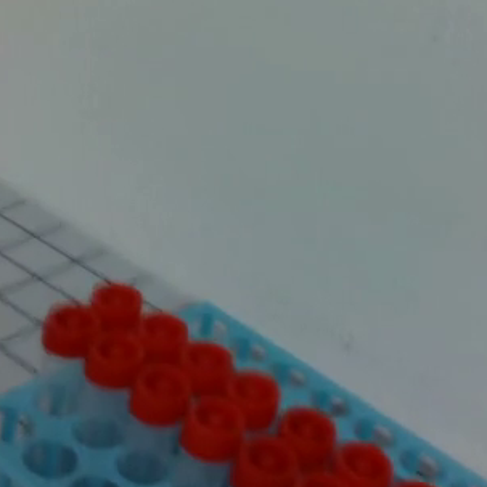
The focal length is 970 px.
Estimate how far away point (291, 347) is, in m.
0.65
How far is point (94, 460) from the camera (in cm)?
44.8
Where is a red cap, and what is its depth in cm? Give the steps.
Position in the image: (262, 476)
Edge pixels: (235, 461), (293, 480)
Size in the image = √((293 − 235)² + (480 − 461)²) = 61 px
True size ≈ 2.6 cm
Distance from the camera = focal length × true size ÷ size in the image = 970 × 2.6 ÷ 61 = 41.3 cm
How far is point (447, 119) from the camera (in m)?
0.55
